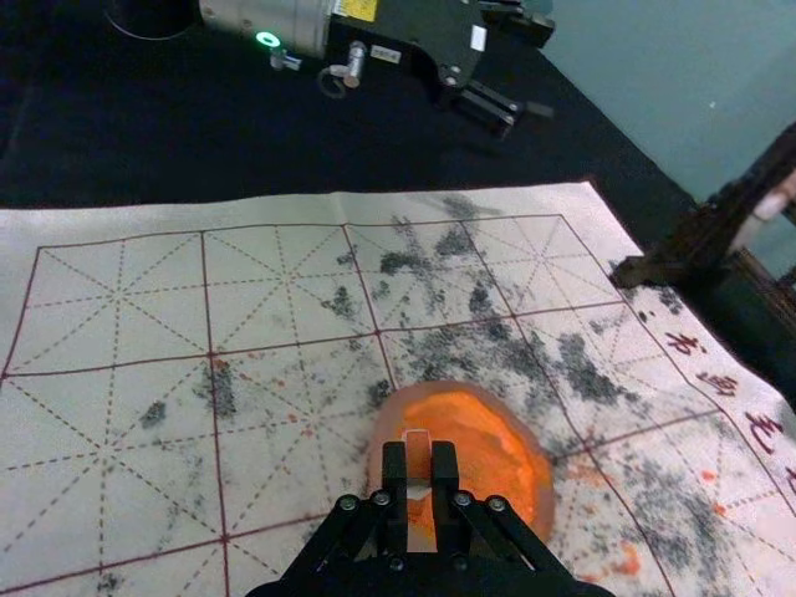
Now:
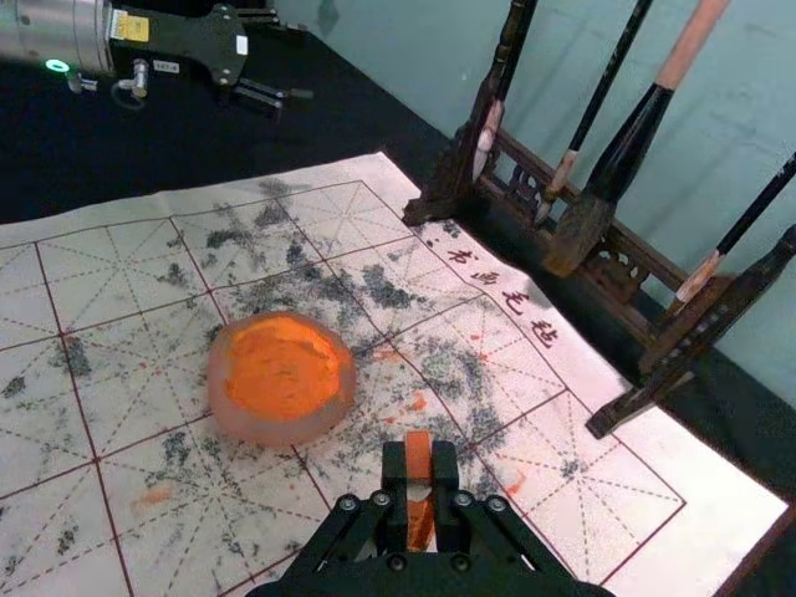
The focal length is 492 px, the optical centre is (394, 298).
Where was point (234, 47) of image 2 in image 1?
[468, 40]
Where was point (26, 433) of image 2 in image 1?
[157, 482]
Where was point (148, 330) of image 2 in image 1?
[304, 370]
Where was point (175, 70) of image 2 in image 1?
[395, 59]
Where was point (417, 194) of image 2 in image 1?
[630, 247]
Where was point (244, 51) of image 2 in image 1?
[479, 46]
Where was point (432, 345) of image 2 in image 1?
[648, 473]
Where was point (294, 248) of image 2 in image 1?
[478, 291]
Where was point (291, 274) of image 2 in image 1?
[473, 327]
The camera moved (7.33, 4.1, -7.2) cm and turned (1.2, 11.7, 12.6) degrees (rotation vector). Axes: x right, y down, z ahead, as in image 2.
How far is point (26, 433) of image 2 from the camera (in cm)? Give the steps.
In image 1: (157, 482)
Lens distortion: small
Corrected for the turn = (157, 482) rotated by (-1.2, -11.7, -12.6) degrees = (72, 583)
Parallax in y = 583 - 433 = 150 px
Pixels from centre = 583 - 298 = 285 px
Depth = (focal length × move down - pixels from centre × move ahead) / parallax = (492 × 4.1 - 285 × (-7.2)) / 150 = (2017.2 - (-2052)) / 150 = 4069.2 / 150 = 27.1 cm
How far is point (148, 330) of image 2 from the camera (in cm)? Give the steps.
In image 1: (304, 370)
Lens distortion: small
Corrected for the turn = (304, 370) rotated by (-1.2, -11.7, -12.6) degrees = (216, 415)
Parallax in y = 415 - 330 = 85 px
Pixels from centre = 415 - 298 = 117 px
Depth = (focal length × move down - pixels from centre × move ahead) / parallax = (492 × 4.1 - 117 × (-7.2)) / 85 = (2017.2 - (-842.4)) / 85 = 2859.6 / 85 = 33.6 cm
